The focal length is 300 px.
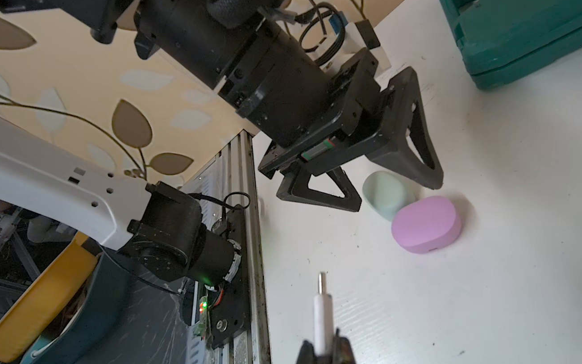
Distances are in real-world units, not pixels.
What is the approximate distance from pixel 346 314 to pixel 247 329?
13.7 cm

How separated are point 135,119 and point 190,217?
0.351 meters

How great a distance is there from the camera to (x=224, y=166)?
616mm

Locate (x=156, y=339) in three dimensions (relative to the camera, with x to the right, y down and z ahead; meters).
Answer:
(-0.203, 0.225, 0.478)

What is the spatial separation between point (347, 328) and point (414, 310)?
0.217 ft

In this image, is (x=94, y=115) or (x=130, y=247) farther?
(x=94, y=115)

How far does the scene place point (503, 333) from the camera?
19.2 centimetres

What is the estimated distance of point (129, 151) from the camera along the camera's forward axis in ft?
2.192

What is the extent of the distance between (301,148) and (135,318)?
0.513m

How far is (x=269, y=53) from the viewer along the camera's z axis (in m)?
0.189

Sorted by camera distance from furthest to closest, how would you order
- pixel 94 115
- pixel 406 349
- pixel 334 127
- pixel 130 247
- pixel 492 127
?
pixel 94 115 → pixel 130 247 → pixel 492 127 → pixel 406 349 → pixel 334 127

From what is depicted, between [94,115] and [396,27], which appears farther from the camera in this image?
[94,115]

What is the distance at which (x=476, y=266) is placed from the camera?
0.734ft

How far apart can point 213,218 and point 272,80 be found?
38.7cm

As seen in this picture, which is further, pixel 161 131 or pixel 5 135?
pixel 161 131

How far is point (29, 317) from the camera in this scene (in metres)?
0.619

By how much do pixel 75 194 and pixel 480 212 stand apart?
1.224ft

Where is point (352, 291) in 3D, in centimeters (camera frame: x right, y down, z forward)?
(6.2, 10.0, 28.9)

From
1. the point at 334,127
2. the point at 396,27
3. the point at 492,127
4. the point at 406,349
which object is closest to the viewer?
the point at 334,127

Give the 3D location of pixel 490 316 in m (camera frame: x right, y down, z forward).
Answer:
(0.144, 0.091, 0.202)

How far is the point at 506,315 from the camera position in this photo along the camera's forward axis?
7.71 inches

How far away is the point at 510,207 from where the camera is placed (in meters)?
0.227

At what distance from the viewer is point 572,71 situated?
246 millimetres
